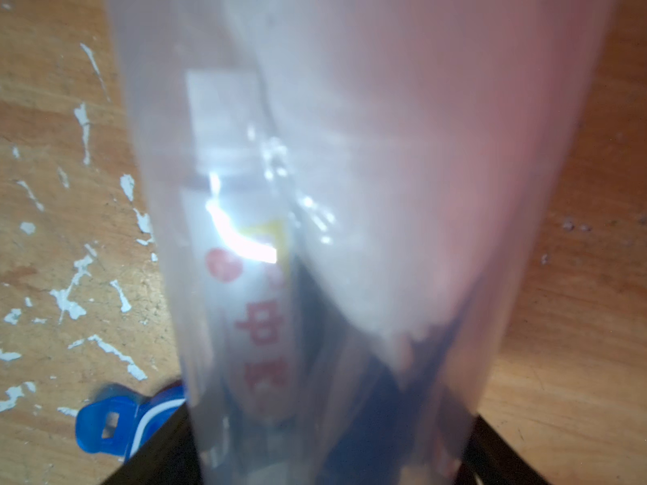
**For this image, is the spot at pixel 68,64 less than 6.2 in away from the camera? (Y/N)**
Y

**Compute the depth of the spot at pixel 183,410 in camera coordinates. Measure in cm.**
roughly 8 cm

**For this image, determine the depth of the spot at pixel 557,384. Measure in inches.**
roughly 5 in

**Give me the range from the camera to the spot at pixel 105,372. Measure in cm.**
roughly 13 cm

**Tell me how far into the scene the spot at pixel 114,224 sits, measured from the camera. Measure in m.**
roughly 0.11 m

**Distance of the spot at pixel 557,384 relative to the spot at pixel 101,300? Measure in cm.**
roughly 21 cm

